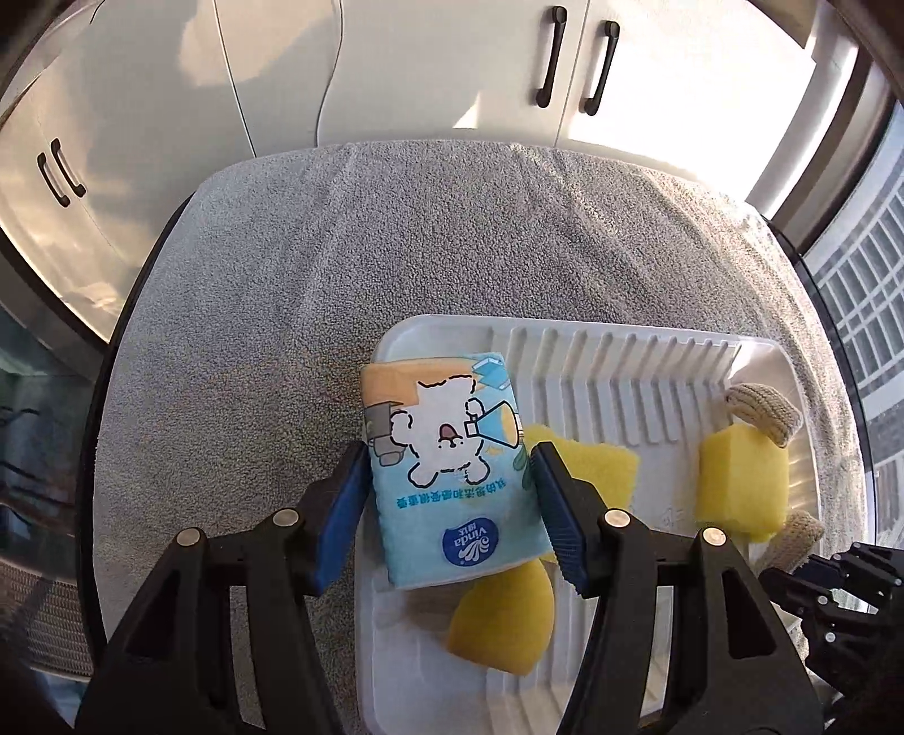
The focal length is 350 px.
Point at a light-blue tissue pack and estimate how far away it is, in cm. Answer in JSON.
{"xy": [456, 496], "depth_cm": 10.0}
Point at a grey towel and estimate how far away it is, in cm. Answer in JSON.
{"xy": [277, 284], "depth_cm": 19.9}
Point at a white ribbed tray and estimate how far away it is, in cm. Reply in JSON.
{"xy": [644, 389], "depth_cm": 17.5}
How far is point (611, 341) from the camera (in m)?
0.156
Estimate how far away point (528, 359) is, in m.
0.162
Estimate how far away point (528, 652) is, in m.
0.088
